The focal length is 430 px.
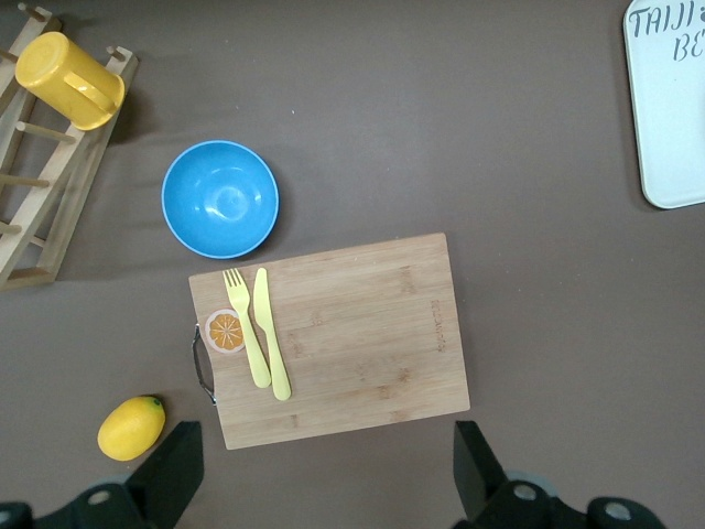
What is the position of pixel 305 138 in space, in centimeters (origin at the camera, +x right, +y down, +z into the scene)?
(-6.3, -16.5, 53.7)

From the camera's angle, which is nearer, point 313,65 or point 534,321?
point 313,65

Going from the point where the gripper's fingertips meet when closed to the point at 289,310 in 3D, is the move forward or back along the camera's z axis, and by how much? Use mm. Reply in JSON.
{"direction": "forward", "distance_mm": 381}

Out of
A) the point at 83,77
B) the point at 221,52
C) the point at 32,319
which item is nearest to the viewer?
the point at 83,77

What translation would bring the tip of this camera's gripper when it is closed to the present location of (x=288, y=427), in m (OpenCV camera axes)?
(-0.080, 0.146, 0.398)

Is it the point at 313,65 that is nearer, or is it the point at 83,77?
the point at 83,77

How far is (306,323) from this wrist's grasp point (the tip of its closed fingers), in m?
0.387

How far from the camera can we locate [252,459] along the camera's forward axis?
1.907ft

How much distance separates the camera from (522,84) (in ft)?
1.746

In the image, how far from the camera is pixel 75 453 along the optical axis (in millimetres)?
578

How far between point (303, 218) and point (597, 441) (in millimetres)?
502

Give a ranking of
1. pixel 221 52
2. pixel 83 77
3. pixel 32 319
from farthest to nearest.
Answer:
pixel 32 319 → pixel 221 52 → pixel 83 77

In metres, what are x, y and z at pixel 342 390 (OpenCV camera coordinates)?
(-0.018, 0.159, 0.558)

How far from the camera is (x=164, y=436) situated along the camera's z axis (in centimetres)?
57.8

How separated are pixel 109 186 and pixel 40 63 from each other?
6.25 inches

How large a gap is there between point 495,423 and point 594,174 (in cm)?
35.3

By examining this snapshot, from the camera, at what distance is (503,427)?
57.9 cm

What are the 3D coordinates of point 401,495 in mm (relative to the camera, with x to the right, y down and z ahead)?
(63, 313, 588)

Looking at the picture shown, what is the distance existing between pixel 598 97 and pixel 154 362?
669 millimetres

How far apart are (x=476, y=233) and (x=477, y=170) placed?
0.080 metres

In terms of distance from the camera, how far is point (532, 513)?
9.6 centimetres

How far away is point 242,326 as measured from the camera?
54.1cm

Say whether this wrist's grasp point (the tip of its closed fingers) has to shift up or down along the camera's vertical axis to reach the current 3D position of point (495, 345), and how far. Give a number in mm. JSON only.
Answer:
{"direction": "down", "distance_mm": 39}

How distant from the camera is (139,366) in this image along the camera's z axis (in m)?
0.567

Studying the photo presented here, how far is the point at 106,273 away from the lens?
553mm

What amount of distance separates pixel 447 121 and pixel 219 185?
29.5cm

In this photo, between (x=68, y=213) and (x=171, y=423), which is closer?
(x=68, y=213)
